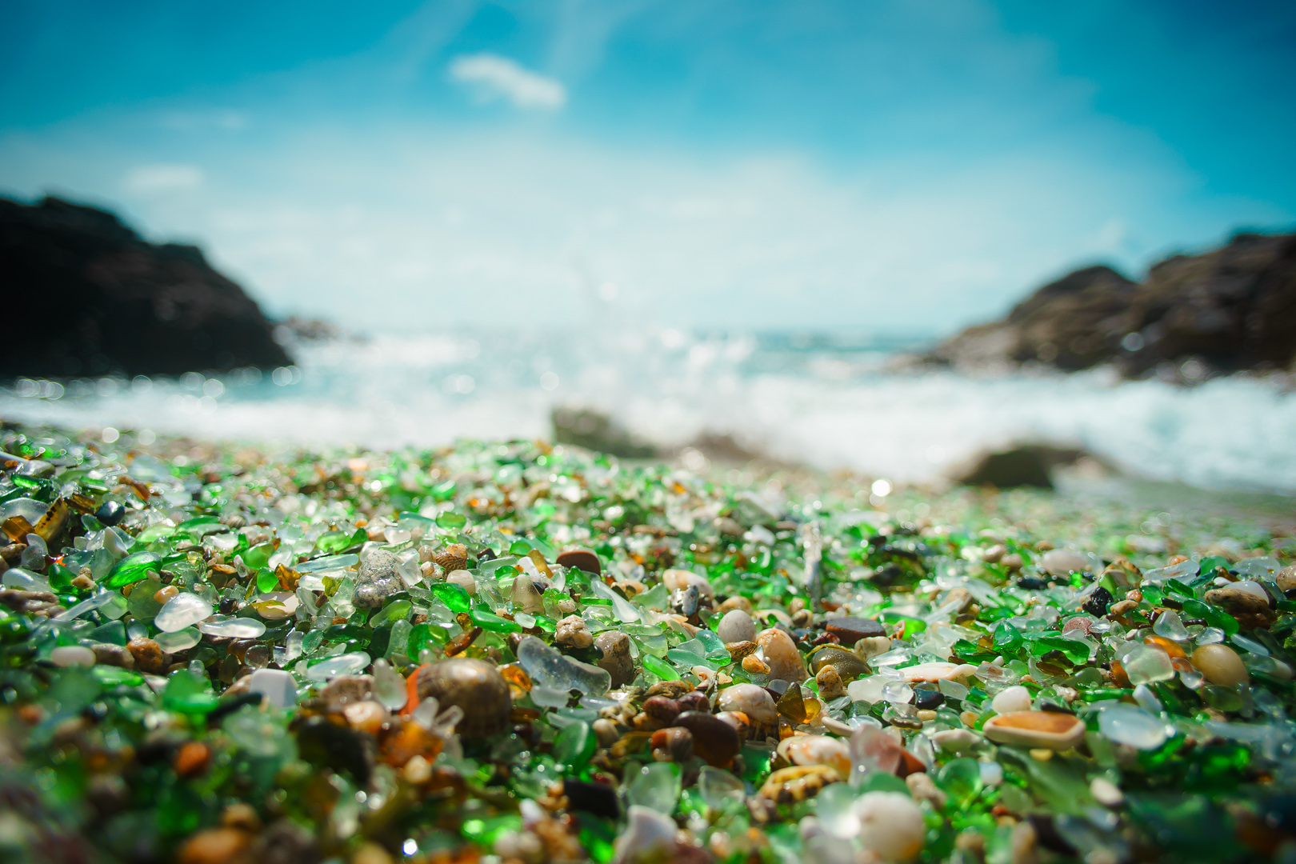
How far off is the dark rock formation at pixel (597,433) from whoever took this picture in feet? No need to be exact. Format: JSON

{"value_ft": 9}

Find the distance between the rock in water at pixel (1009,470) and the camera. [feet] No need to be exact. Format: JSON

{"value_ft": 8}

